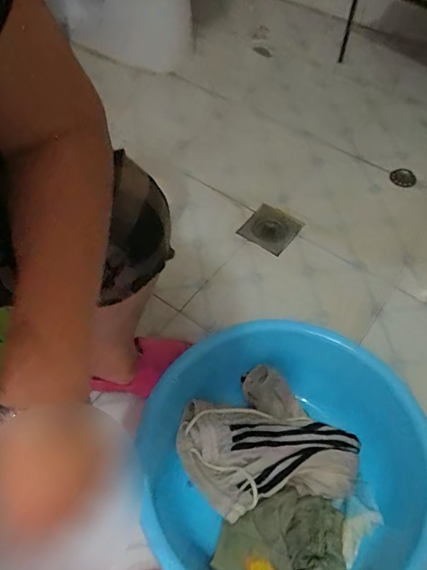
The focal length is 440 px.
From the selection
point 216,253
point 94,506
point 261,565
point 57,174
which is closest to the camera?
point 57,174

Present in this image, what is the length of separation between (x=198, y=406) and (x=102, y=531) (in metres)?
0.217

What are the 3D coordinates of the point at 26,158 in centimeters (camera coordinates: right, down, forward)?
(-13.0, -8.8, 30.9)

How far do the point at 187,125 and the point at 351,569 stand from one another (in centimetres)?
109.1

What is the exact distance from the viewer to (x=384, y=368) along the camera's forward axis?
24.30 inches

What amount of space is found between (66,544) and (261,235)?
2.112 ft

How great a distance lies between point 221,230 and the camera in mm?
951

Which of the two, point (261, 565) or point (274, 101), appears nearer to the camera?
point (261, 565)

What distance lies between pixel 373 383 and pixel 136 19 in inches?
45.17

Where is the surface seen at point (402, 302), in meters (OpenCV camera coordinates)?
(0.351, 0.032, 0.824)

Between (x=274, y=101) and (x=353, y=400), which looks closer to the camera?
(x=353, y=400)

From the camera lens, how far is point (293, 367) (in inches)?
26.64

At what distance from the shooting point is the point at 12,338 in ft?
2.247

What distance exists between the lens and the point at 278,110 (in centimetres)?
118.9

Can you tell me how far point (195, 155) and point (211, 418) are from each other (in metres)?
0.773

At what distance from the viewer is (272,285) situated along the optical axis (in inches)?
34.70

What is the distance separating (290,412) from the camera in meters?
0.672

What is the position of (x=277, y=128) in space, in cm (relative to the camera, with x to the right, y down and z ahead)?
(16.2, -39.6, 112.2)

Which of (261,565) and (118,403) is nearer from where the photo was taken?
(261,565)

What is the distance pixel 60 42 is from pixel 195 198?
70.1cm

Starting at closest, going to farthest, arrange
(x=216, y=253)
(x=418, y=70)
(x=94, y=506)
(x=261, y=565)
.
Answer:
(x=261, y=565) → (x=94, y=506) → (x=216, y=253) → (x=418, y=70)

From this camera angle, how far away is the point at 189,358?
69.5 centimetres

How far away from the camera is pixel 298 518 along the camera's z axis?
0.582 meters
